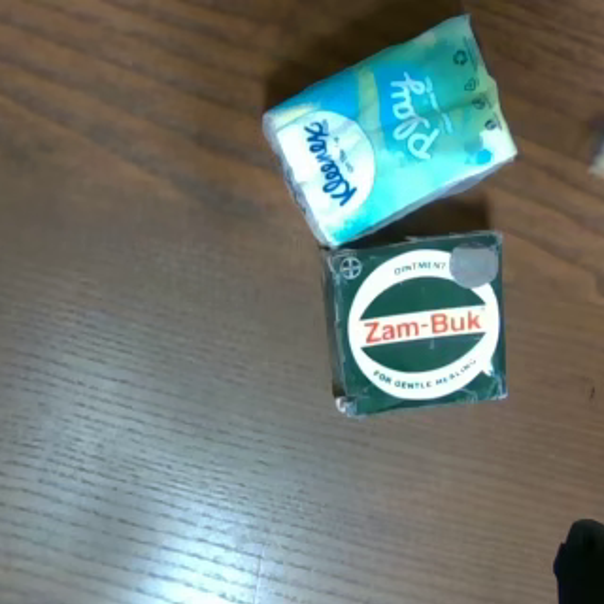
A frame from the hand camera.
To pick up the teal tissue pack located at [389, 134], how wide is it across? [mm] 50
Depth estimate for the teal tissue pack located at [389, 134], please. [mm] 202
How much is the width of the green Zam-Buk box located at [414, 302]? [mm] 63
